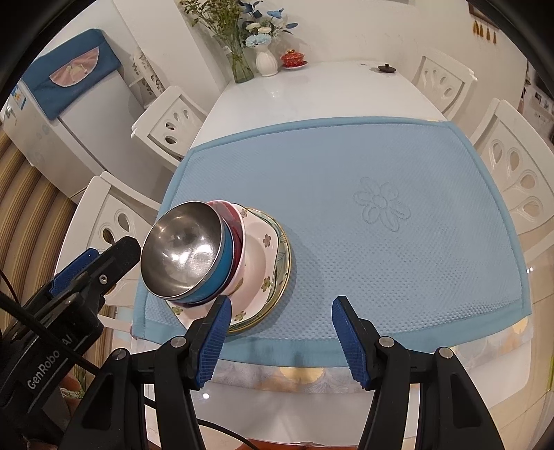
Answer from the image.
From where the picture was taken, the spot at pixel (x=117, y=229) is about 42.1 cm away.
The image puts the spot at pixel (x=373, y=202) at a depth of 31.7 cm.
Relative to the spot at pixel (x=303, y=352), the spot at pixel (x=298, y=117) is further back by 23.8 cm.
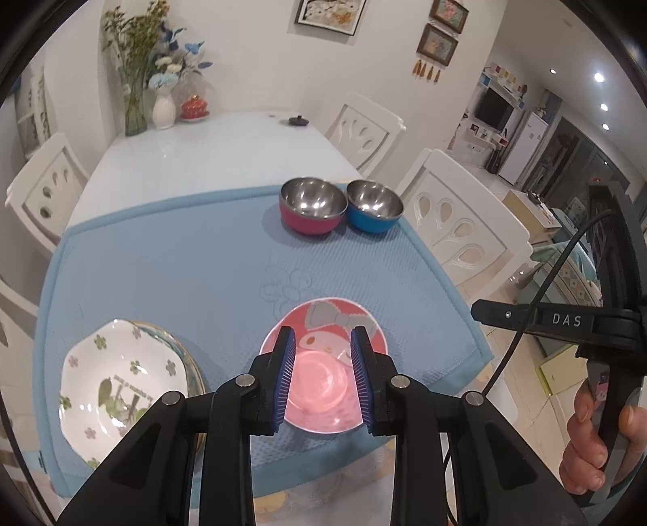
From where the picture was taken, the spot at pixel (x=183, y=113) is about 66.9 cm away.
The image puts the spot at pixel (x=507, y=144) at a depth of 333.3 cm.
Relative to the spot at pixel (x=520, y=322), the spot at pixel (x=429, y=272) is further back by 31.6 cm.
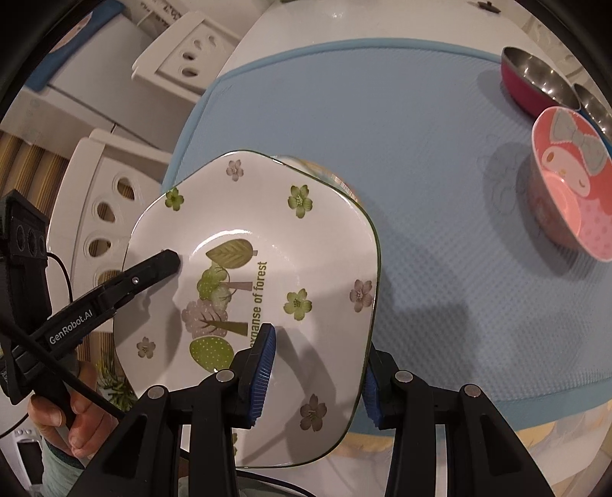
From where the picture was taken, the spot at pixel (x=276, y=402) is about 11.9 cm away.
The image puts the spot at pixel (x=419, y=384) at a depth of 6.9 cm.
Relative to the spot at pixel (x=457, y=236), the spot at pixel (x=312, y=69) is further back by 7.4 cm.
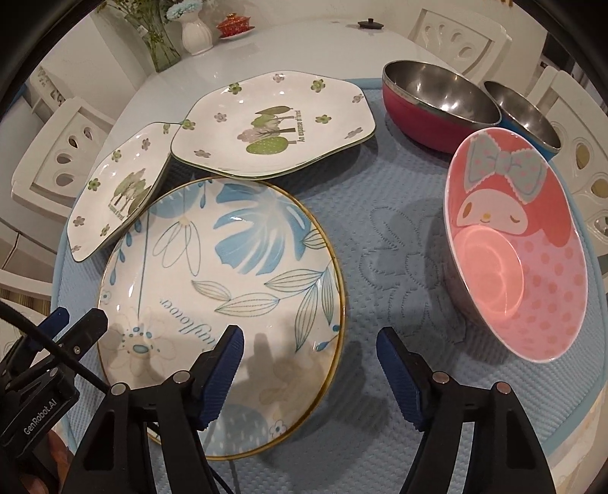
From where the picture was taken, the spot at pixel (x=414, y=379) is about 6.9 cm away.
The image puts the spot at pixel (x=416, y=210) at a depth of 16.3 cm.
